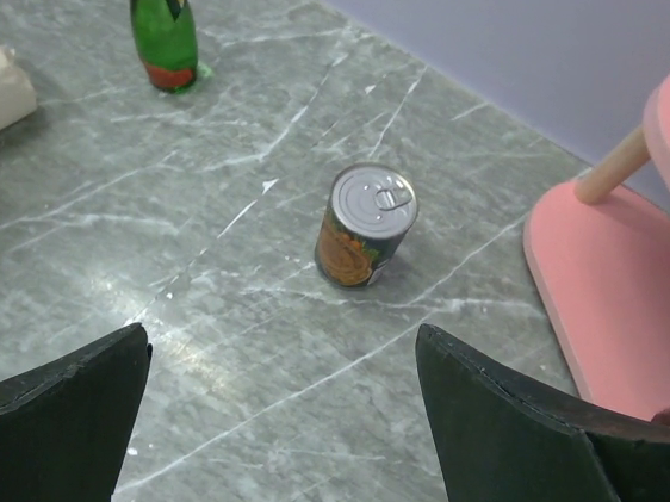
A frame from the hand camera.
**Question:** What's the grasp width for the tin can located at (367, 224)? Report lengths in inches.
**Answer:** Around 2.6 inches, I'd say.

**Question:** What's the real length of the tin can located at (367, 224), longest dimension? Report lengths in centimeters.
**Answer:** I'd put the tin can located at (367, 224) at 12.0 centimeters.

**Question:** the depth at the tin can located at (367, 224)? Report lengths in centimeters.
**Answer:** It's 37.9 centimeters away.

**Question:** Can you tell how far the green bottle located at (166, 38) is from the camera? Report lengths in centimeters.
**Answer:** The green bottle located at (166, 38) sits about 48.6 centimeters away.

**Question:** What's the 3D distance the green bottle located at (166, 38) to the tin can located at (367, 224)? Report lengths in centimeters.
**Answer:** It comes to 30.3 centimeters.

